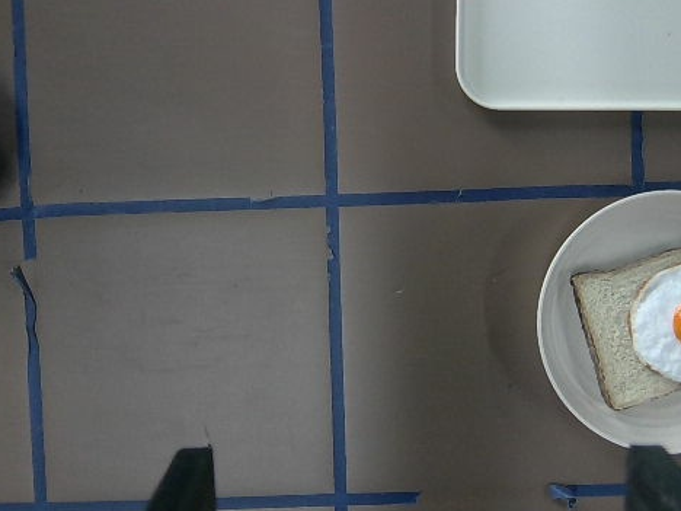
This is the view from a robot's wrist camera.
The distance from the camera to the plate near (576, 373) is 52 centimetres.
The distance from the camera to the spot at pixel (309, 178) is 53 centimetres.
Relative to the camera, the spot at pixel (197, 478) sits at a depth of 14 centimetres.
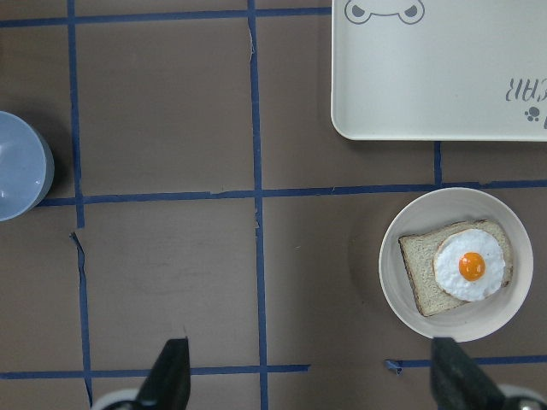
The distance from the camera to the spot at pixel (317, 359) is 53 centimetres.
The distance from the camera to the plate near (461, 330) is 51 centimetres.
Relative to the camera, the spot at pixel (513, 301) sits at a depth of 51 centimetres.
